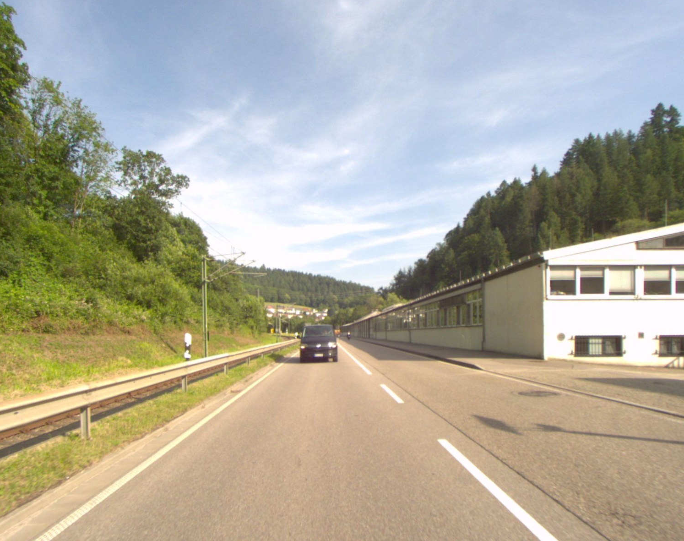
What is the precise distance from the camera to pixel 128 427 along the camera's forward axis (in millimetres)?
6427

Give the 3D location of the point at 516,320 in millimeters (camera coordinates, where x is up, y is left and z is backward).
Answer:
(-2447, -8122, -19778)

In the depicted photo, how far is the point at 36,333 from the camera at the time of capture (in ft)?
65.5

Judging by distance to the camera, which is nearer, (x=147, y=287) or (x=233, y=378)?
(x=233, y=378)

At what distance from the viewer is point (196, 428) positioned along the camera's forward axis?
699 cm

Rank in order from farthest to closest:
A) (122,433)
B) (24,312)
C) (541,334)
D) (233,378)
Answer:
(24,312)
(541,334)
(233,378)
(122,433)

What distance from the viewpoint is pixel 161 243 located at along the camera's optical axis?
209 ft

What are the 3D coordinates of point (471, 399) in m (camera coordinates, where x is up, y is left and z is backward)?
(-2.93, -2.93, -9.23)

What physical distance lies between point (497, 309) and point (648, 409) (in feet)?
47.7

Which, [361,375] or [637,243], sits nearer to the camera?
[361,375]

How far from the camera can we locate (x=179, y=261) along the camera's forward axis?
68923 mm

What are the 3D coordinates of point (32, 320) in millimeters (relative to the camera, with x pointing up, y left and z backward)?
(-2469, 15243, -19654)

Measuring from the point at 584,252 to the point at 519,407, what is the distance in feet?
39.3

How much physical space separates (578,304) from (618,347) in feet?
8.00

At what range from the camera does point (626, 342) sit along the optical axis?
17.3 m

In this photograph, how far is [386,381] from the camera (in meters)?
12.9

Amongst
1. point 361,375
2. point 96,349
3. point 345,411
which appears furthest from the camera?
point 96,349

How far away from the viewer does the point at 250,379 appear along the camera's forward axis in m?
13.9

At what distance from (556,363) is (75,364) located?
806 inches

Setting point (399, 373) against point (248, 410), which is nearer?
point (248, 410)

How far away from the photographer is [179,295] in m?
39.4

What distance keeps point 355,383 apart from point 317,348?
24.9ft

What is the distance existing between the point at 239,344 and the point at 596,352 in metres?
41.5
